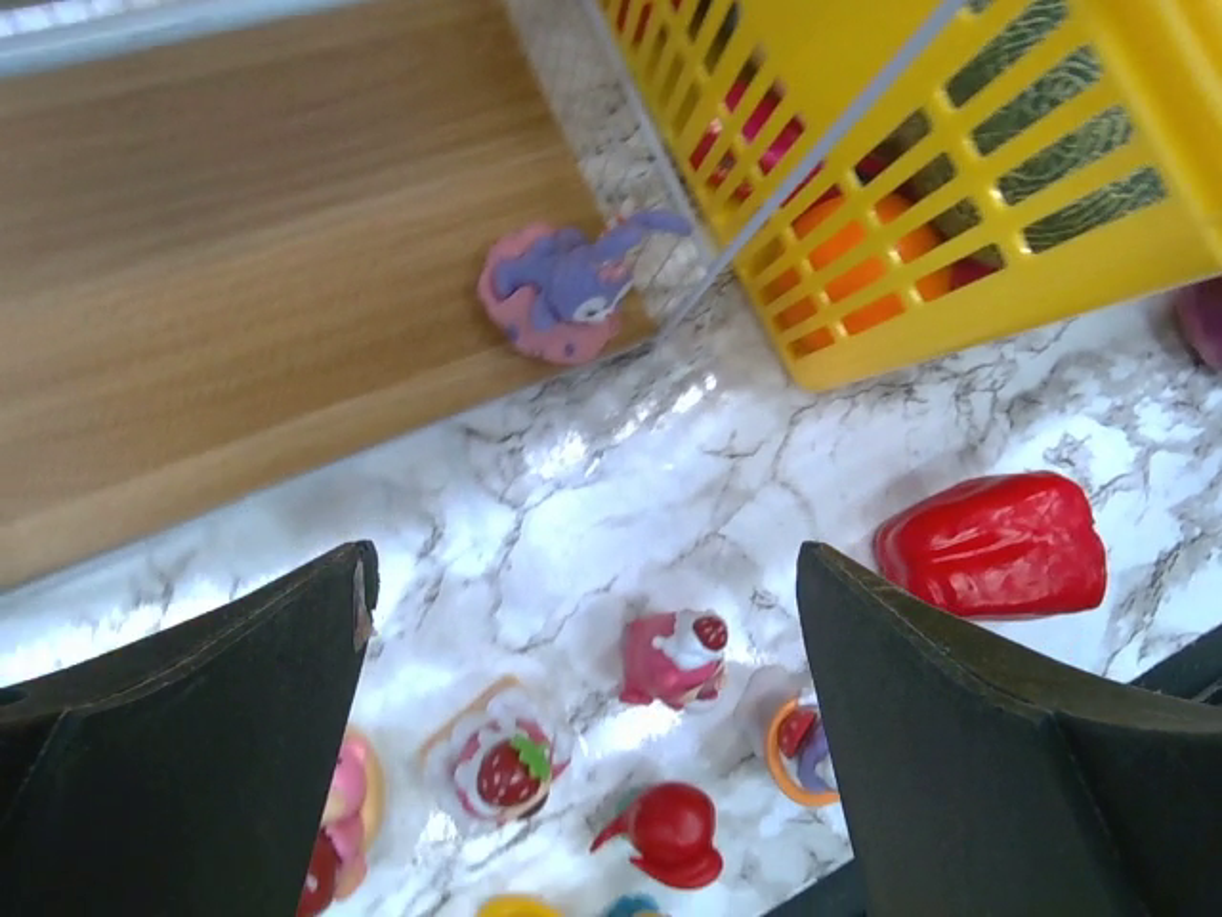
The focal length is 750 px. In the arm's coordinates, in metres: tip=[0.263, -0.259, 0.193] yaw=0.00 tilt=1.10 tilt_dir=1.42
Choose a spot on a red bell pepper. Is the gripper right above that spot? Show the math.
Red bell pepper: at (1003, 545)
Where the gripper would land: (484, 594)
Offset right in the picture ≈ 0.211 m
Offset up in the picture ≈ 0.019 m
Picture right, in the arm's axes = (cos(yaw), sin(yaw)) = (cos(0.00), sin(0.00)) = (1.000, 0.000)
Picture up, in the arm's axes = (-sin(yaw), cos(yaw)) = (0.000, 1.000)
Move = offset right · picture right + offset up · picture up = 0.211 · (1.000, 0.000) + 0.019 · (0.000, 1.000) = (0.211, 0.019) m
Target = tip + move = (0.263, -0.259) + (0.211, 0.019) = (0.474, -0.240) m
Length of the move = √(0.211² + 0.019²) = 0.212 m
Lined up (within 0.02 m)? 0.212 ≥ 0.02, so no
